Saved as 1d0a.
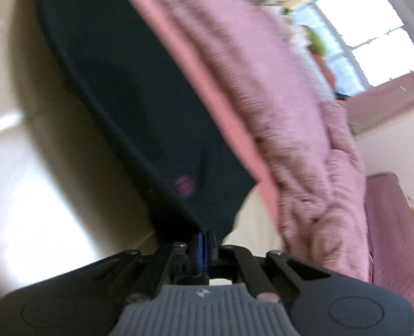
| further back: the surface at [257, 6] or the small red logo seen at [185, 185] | the surface at [257, 6] |
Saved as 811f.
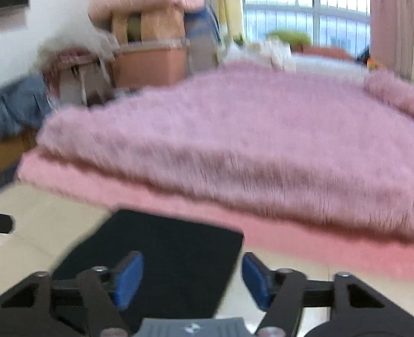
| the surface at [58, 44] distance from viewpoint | 1.29 metres |
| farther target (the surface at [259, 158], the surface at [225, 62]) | the surface at [225, 62] |
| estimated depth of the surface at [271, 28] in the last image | 2.60 metres |
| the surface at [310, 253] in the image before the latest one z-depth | 0.43 metres |
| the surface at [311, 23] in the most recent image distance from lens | 2.40 metres |
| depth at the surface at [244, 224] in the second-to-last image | 0.38 metres |
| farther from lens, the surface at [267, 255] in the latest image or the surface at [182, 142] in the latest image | the surface at [182, 142] in the latest image |
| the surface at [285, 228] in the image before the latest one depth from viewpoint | 0.48 metres |
